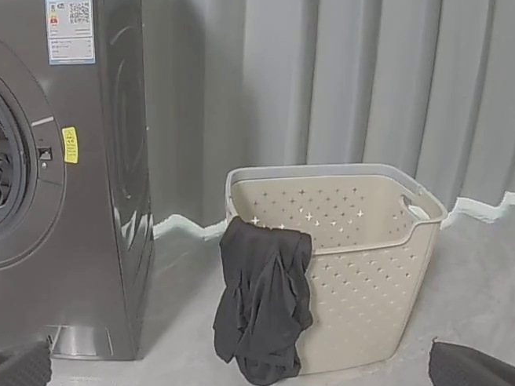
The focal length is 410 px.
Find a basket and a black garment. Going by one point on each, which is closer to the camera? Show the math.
Basket: pixel (368, 220), depth ≈ 90.6 cm
Black garment: pixel (264, 316), depth ≈ 59.2 cm
Compare the depths: 59.2 < 90.6
Answer: black garment
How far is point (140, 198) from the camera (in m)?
0.896
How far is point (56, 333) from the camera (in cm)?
71.7
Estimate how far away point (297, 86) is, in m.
1.139
